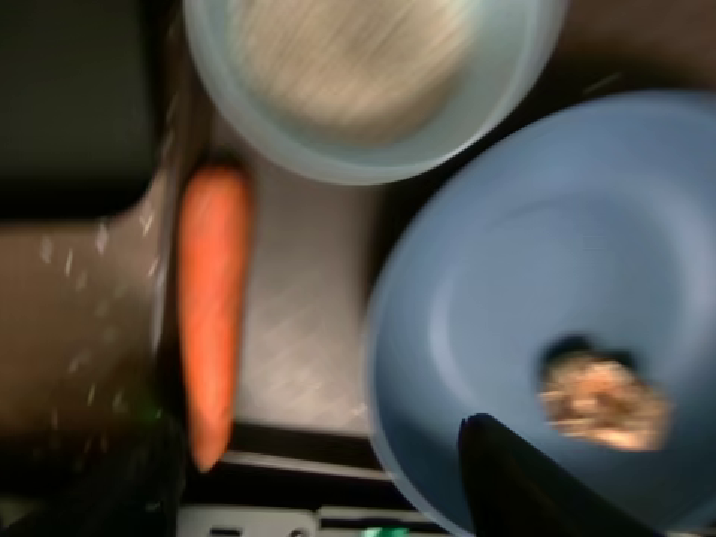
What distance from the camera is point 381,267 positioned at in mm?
234

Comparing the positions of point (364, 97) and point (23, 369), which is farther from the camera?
point (23, 369)

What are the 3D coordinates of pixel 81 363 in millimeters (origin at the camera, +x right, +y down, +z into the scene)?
(-136, 47, 228)

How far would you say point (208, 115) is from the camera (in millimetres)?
207

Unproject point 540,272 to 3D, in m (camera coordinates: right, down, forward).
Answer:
(0.089, 0.002, 0.244)

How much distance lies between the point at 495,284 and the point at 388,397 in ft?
0.251

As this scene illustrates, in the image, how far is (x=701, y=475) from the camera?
9.75 inches

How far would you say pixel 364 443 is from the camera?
0.257 meters

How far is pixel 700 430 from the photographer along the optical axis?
0.836 ft

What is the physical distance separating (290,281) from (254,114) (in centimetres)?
8.0

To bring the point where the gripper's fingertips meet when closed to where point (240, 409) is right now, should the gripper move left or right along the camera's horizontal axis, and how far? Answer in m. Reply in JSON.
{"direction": "left", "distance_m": 0.052}

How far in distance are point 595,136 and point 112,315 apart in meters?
0.225

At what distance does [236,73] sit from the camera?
0.610ft

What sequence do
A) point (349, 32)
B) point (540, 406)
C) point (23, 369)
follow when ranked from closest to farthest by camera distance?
point (349, 32) < point (23, 369) < point (540, 406)

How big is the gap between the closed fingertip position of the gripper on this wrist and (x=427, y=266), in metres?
0.139

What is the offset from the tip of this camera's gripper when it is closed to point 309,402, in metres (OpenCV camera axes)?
(-0.017, 0.034, 0.152)

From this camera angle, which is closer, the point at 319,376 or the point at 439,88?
the point at 439,88

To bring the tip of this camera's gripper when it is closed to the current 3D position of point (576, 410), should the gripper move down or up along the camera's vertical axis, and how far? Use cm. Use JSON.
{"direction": "down", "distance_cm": 3.7}

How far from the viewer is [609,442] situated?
9.86 inches

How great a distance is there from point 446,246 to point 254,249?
89mm

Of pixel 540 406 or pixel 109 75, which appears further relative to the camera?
pixel 540 406

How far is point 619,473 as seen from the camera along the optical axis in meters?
0.257

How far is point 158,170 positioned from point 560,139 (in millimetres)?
167

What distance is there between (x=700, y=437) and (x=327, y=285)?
0.203m

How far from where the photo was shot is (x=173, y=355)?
230mm

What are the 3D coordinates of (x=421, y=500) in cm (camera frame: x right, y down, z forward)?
(2.9, 10.7, 22.4)

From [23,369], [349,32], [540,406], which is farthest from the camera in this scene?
[540,406]
